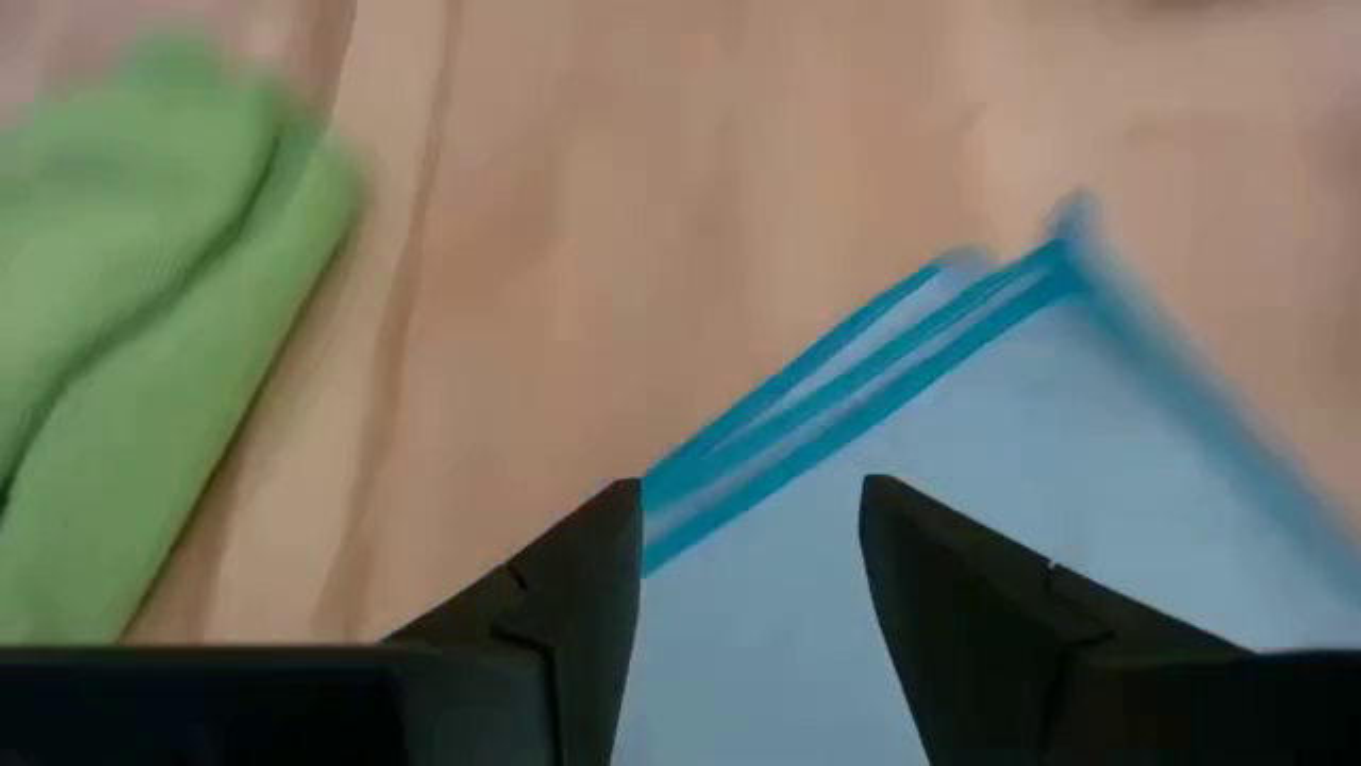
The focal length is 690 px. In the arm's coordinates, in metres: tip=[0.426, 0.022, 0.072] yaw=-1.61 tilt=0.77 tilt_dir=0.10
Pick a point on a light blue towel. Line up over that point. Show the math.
Light blue towel: pixel (1043, 413)
Spot straight below the gripper: (762, 576)
Gap right in the image ≈ 0.081 m
Gap up in the image ≈ 0.044 m
Image right, in the arm's axes = (cos(yaw), sin(yaw)) = (cos(-1.61), sin(-1.61)) = (-0.039, -0.999)
Image up, in the arm's axes = (-sin(yaw), cos(yaw)) = (0.999, -0.039)
Move = gap right * image right + gap up * image up = 0.081 * (-0.039, -0.999) + 0.044 * (0.999, -0.039) = (0.041, -0.083) m
New position = tip + move = (0.426, 0.022) + (0.041, -0.083) = (0.467, -0.061) m
Length of the move = sqrt(0.041^2 + (-0.083)^2) = 0.093 m
Lined up already (within 0.02 m)? 0.093 >= 0.02, so no
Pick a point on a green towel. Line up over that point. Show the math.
Green towel: pixel (177, 184)
Spot straight below the gripper: (762, 576)
Gap right in the image ≈ -0.194 m
Gap up in the image ≈ 0.128 m
Image right, in the arm's axes = (cos(yaw), sin(yaw)) = (cos(-1.61), sin(-1.61)) = (-0.039, -0.999)
Image up, in the arm's axes = (-sin(yaw), cos(yaw)) = (0.999, -0.039)
Move = gap right * image right + gap up * image up = -0.194 * (-0.039, -0.999) + 0.128 * (0.999, -0.039) = (0.135, 0.189) m
New position = tip + move = (0.426, 0.022) + (0.135, 0.189) = (0.561, 0.211) m
Length of the move = sqrt(0.135^2 + 0.189^2) = 0.232 m
Lined up already (within 0.02 m)? 0.232 >= 0.02, so no
